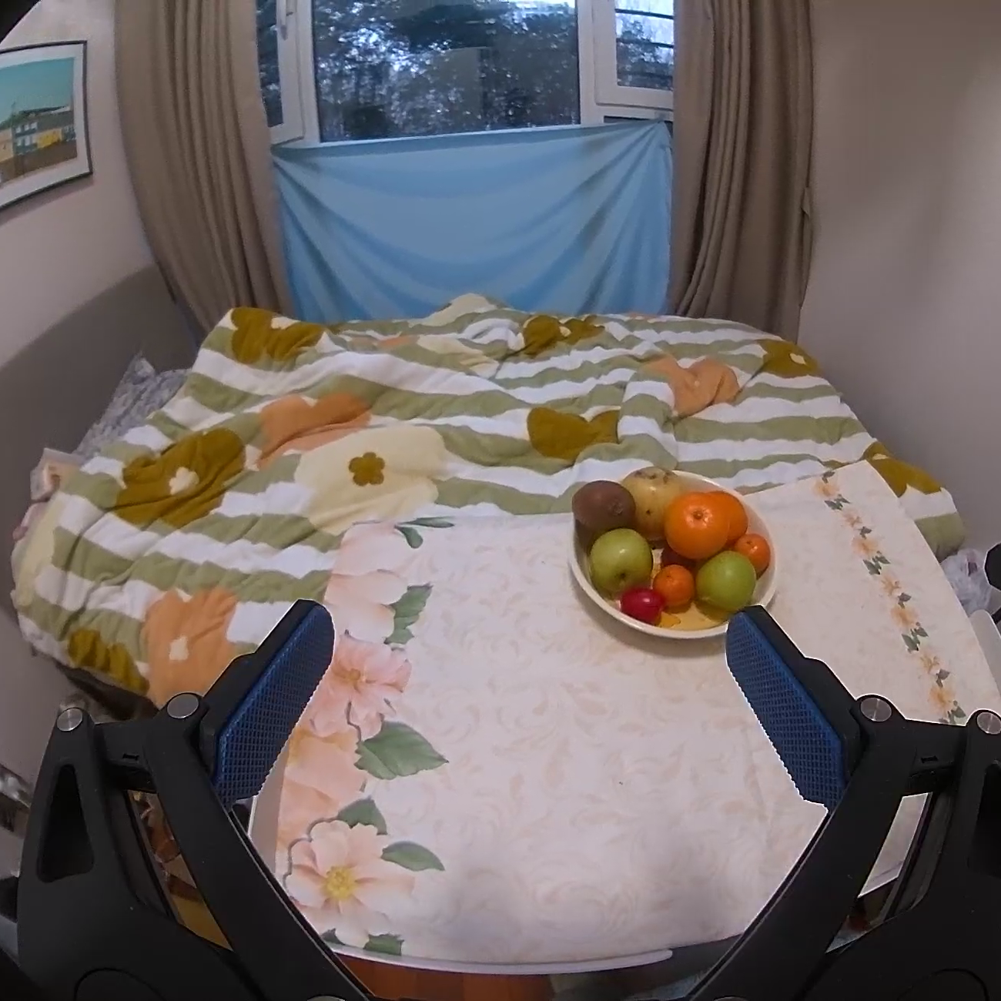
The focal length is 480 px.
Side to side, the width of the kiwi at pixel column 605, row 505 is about 5.3 centimetres.
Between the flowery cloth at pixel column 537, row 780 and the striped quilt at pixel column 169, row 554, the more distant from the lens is the striped quilt.
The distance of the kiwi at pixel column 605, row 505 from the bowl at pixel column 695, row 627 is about 13.1 centimetres.
